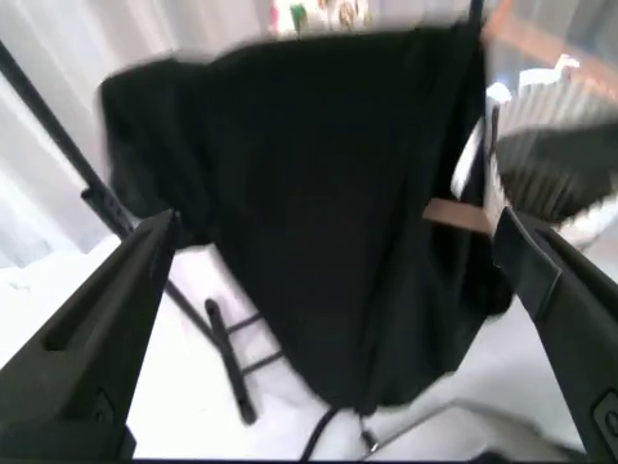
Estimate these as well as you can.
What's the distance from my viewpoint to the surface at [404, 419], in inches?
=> 41.8 in
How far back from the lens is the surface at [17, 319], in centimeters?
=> 133.1 cm
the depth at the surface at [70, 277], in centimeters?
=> 139.9 cm
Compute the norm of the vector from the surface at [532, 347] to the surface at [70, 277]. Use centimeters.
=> 145.1 cm
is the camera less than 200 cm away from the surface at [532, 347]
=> yes
